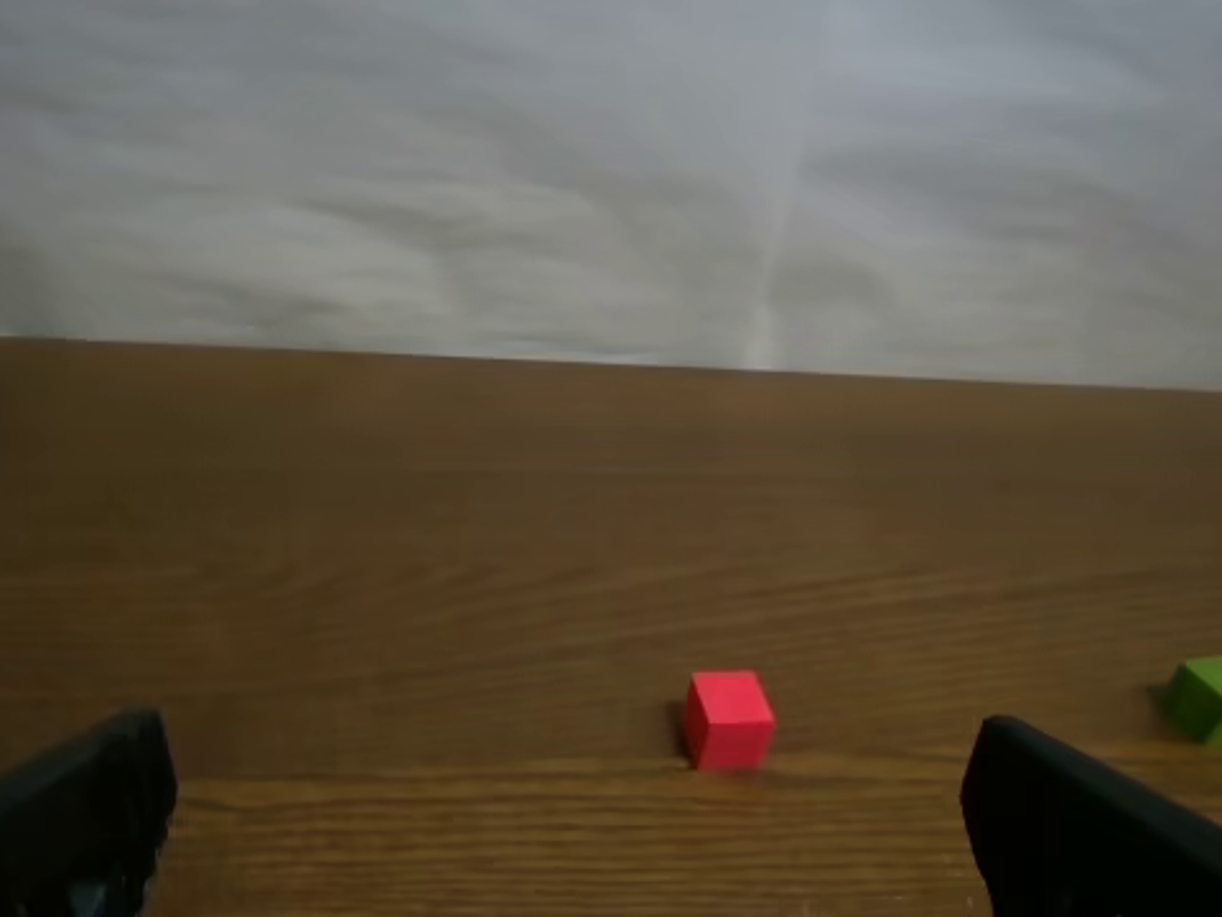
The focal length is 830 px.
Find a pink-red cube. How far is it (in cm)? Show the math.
Location: (729, 719)
Edge pixels: (728, 671), (728, 767)
Span in the image = 767 - 671 = 96 px
Physical span ≈ 3.7 cm
Depth = focal length × physical span / span in the image = 830 × 3.7 / 96 = 32.0 cm
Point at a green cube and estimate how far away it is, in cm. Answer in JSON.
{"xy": [1220, 699], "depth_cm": 35.1}
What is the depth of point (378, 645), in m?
0.363
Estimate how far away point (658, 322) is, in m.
0.655
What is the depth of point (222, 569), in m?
0.397
